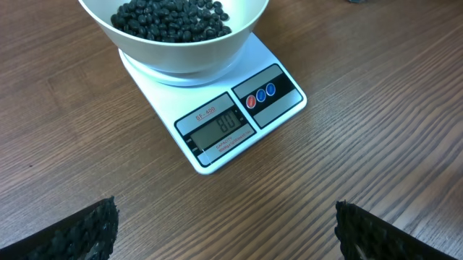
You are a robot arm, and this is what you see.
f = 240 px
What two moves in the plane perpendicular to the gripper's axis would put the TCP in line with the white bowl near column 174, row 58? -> left 1.8 in / up 1.7 in
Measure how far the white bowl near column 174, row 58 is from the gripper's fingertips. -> 5.4 in
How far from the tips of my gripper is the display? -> 5.9 in
